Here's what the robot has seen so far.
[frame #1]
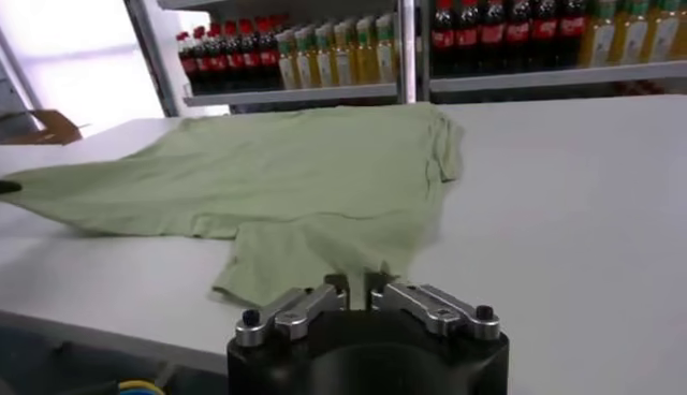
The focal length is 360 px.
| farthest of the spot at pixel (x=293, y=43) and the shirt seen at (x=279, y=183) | the spot at pixel (x=293, y=43) |
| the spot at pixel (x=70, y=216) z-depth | 16.5 inches |
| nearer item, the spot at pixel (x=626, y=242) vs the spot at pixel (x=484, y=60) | the spot at pixel (x=626, y=242) |
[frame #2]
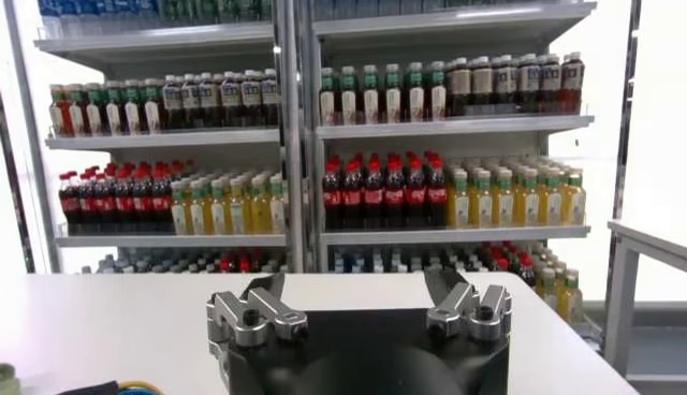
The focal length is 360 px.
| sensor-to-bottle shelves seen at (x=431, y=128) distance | 44.9 inches |
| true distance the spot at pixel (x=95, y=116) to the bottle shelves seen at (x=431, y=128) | 46.2 inches |
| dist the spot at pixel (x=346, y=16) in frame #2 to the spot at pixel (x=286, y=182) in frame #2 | 23.7 inches |
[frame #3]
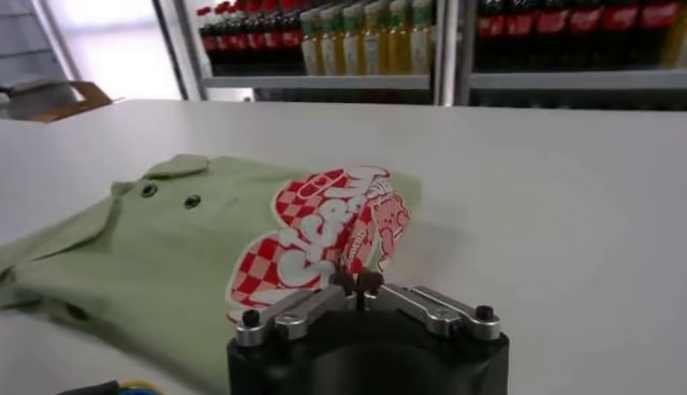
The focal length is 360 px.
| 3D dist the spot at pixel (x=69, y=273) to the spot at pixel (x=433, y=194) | 12.2 inches |
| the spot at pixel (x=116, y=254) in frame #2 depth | 64.5 inches |
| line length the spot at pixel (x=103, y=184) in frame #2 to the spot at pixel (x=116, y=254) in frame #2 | 20.5 inches |
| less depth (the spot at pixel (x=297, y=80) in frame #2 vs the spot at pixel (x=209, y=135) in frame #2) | the spot at pixel (x=297, y=80) in frame #2 |
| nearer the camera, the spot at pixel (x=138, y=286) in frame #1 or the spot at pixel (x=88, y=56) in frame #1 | the spot at pixel (x=138, y=286) in frame #1 |
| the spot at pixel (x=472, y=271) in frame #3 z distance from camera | 9.9 inches |
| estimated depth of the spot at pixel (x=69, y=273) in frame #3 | 10.5 inches |
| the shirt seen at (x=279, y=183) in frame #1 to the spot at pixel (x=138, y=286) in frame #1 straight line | 8.2 inches |
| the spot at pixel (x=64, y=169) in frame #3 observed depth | 19.7 inches |
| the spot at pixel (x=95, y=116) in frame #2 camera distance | 49.7 inches |
